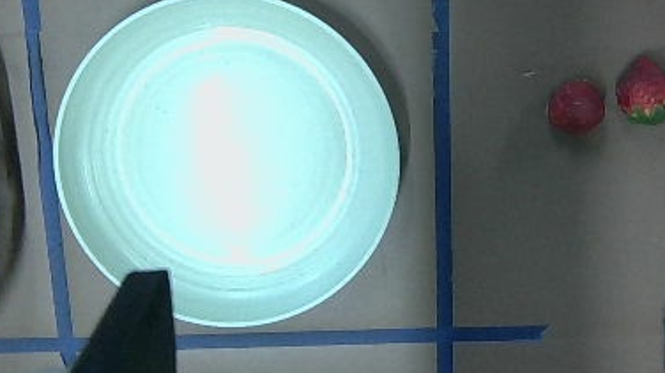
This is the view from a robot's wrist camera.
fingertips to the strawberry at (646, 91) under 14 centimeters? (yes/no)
no
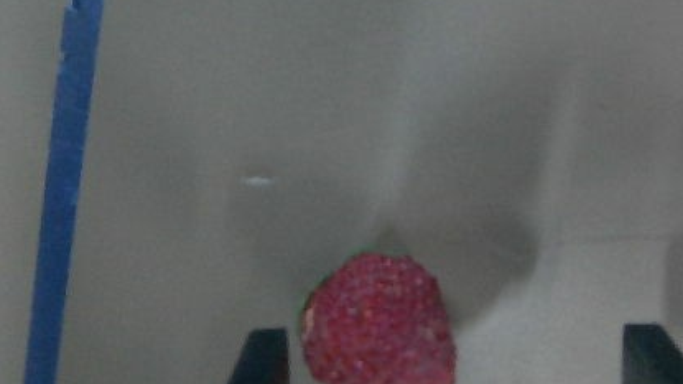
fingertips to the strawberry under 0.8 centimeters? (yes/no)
no
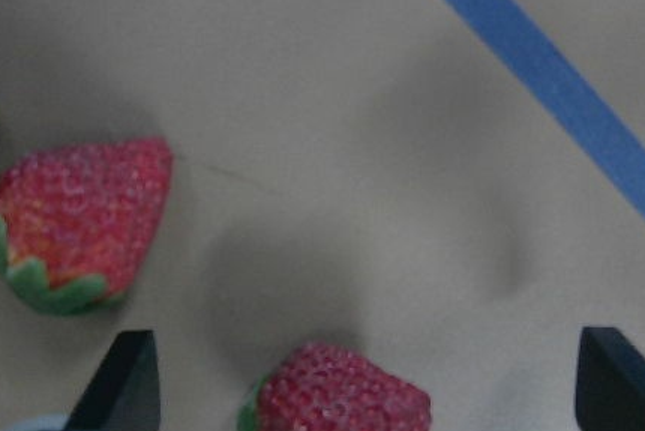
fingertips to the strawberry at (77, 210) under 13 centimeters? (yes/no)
yes
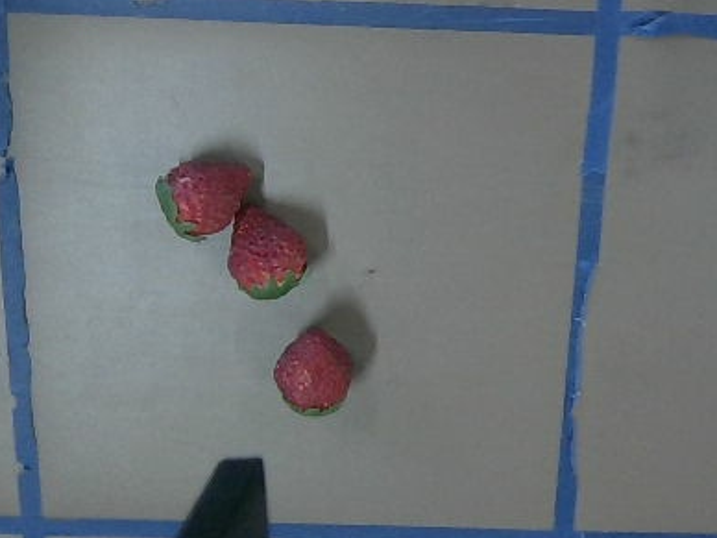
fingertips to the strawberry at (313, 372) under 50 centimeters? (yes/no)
yes
